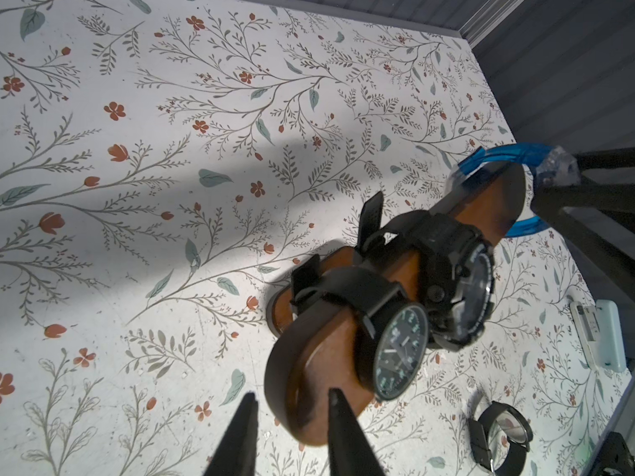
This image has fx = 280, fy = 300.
For my lab report, what is the width of the black watch at (501, 414)?
7.0 centimeters.

